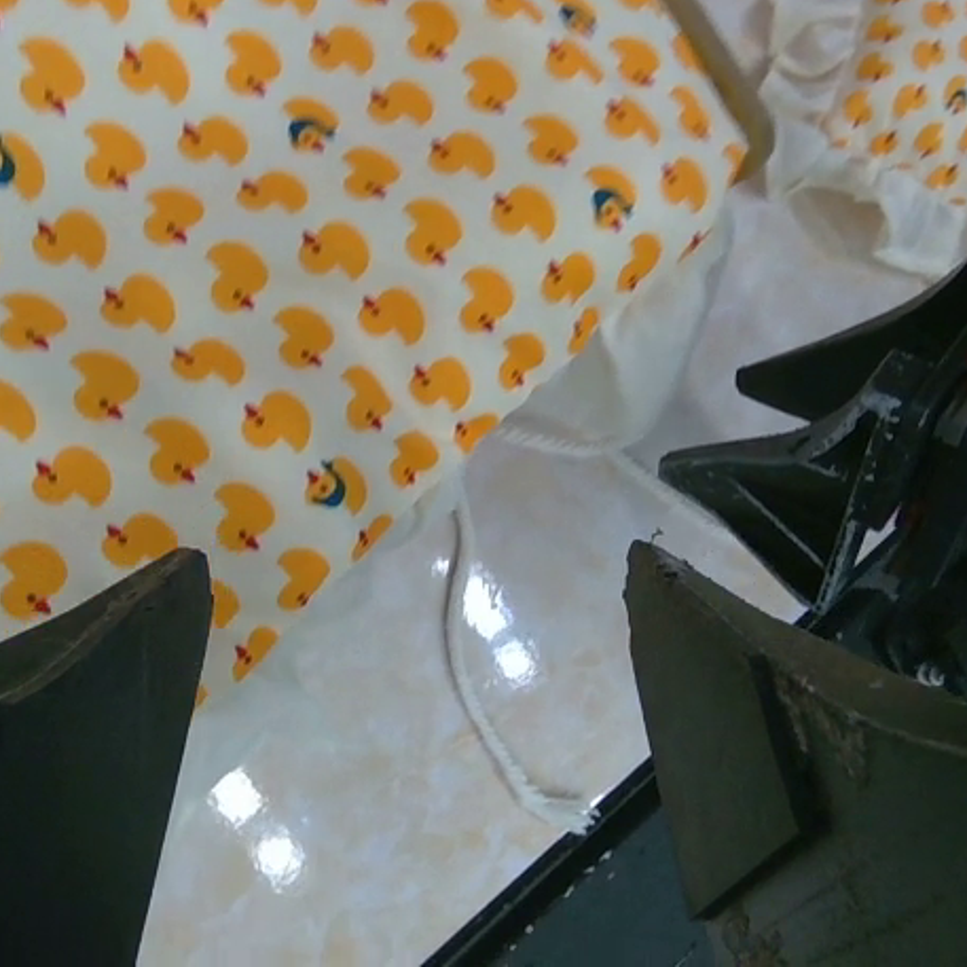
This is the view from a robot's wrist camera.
Which way should the gripper move sideways to bump into the white ruffle at 927,235, right or left, from the camera's view? -> right
If the small ruffled orange-dotted pillow at 902,47 were slid sideways to the nearer side edge of the photo, which edge would it reach, right or left? -> right
